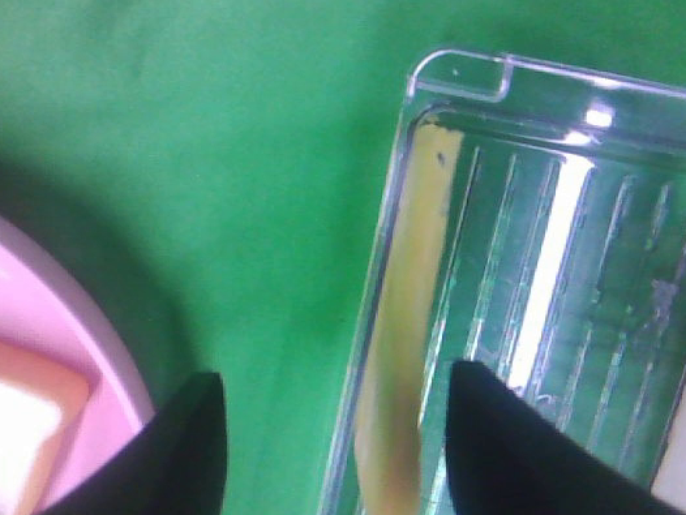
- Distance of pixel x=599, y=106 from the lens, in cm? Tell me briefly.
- Relative to the camera, pixel x=599, y=106 sits at a depth of 15.2cm.
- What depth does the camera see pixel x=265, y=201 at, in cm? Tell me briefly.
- The distance between the lens and pixel x=265, y=201 is 19.7cm.
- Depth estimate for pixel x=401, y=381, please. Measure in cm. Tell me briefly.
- Pixel x=401, y=381 sits 12.8cm from the camera.
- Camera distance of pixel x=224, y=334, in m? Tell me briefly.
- Pixel x=224, y=334 has a depth from the camera of 0.205m.
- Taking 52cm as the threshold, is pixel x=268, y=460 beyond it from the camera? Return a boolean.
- false
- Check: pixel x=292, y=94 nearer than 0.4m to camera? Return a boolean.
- true
